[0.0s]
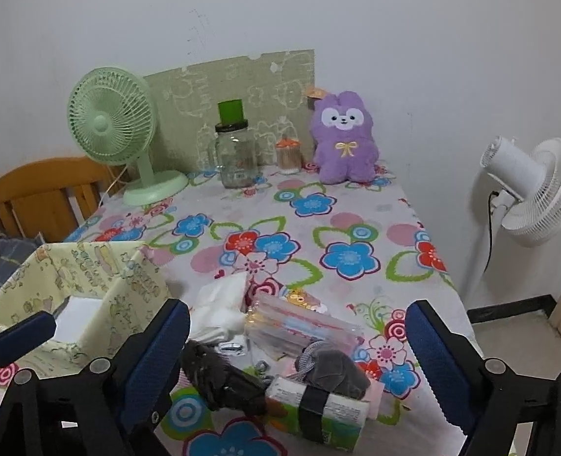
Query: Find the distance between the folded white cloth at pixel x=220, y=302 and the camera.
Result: 0.294 meters
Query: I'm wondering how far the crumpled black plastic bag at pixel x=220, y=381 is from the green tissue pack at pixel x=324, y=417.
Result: 0.084 meters
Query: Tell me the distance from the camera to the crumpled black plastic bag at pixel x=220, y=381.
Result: 0.209 meters
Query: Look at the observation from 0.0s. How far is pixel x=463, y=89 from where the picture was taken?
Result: 0.606 meters
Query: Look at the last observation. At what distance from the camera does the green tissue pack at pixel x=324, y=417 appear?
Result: 0.172 meters
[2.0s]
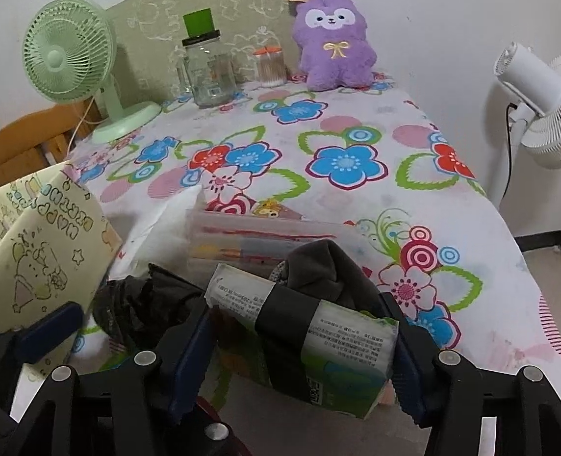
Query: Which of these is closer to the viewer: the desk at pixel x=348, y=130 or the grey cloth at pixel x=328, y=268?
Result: the grey cloth
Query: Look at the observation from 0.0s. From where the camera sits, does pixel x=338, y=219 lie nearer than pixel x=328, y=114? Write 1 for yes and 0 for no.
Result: 1
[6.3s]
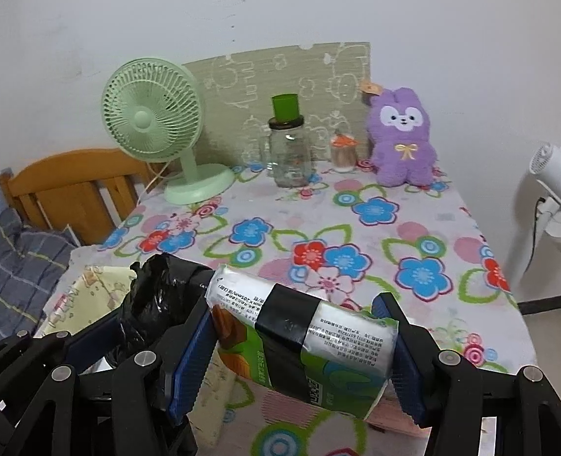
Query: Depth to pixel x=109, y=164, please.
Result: 0.789 meters
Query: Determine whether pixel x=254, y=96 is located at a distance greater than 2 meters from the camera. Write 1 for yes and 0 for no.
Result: 0
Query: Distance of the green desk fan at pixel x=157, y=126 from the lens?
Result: 0.495 meters
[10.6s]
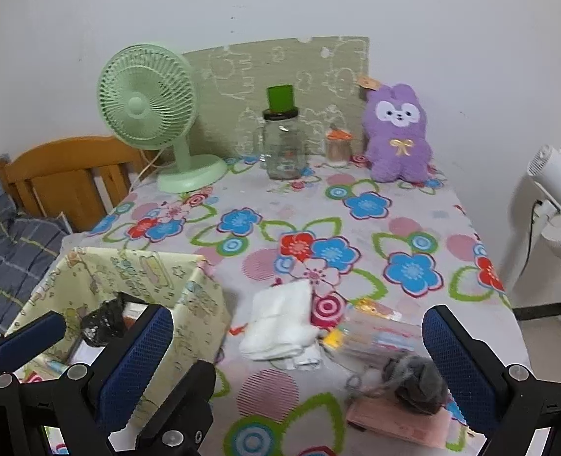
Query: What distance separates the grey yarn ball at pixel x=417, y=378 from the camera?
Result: 0.200 meters
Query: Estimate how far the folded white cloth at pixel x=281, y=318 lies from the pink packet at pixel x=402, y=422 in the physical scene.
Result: 0.152 meters
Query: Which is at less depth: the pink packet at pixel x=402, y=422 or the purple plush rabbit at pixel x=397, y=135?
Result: the pink packet
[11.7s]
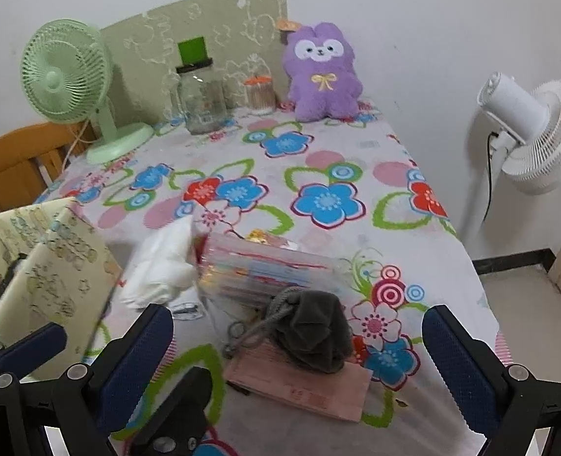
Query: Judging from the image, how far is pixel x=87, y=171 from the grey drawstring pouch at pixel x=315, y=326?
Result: 0.590 meters
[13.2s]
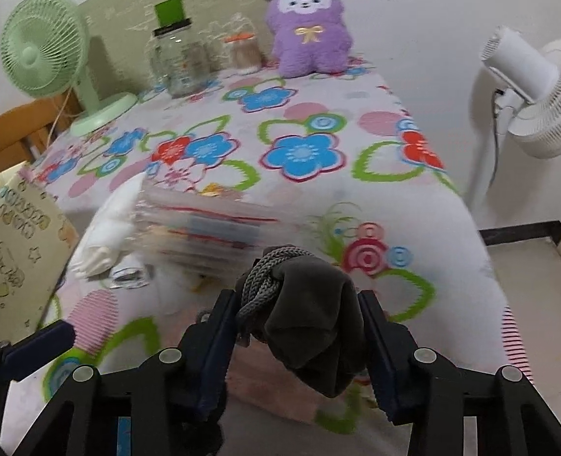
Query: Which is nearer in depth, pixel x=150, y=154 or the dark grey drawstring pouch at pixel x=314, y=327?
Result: the dark grey drawstring pouch at pixel x=314, y=327
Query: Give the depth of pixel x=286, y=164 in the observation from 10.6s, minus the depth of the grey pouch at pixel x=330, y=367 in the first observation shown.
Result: 0.390 meters
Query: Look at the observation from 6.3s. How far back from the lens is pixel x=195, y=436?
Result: 0.196 meters
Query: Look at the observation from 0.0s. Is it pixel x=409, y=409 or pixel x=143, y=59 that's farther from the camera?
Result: pixel x=143, y=59
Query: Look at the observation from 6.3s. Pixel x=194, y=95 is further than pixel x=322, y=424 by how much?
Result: 0.248 meters
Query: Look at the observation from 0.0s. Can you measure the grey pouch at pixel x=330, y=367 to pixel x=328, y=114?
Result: 0.545 meters
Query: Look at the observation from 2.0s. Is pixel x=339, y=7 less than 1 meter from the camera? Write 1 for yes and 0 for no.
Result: 1
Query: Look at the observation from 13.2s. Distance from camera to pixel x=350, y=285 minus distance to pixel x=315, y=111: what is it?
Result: -0.248 meters
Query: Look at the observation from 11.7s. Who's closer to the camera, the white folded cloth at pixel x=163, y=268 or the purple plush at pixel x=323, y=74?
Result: the white folded cloth
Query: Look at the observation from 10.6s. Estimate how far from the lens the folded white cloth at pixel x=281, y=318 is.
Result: 0.285 meters
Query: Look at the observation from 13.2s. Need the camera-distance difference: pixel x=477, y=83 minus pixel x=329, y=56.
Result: 0.123 meters
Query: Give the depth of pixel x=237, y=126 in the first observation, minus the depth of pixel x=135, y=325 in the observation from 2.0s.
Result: 0.454 meters
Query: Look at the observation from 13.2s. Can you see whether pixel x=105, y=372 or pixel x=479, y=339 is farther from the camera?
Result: pixel x=105, y=372
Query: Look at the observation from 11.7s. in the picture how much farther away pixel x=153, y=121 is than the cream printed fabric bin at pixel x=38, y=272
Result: 0.510 meters
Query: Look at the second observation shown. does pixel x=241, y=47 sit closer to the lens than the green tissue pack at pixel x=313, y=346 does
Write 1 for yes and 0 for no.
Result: 0
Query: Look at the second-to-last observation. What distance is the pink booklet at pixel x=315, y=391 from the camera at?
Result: 0.170 meters
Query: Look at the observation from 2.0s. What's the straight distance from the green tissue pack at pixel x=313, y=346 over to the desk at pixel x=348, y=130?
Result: 0.313 meters
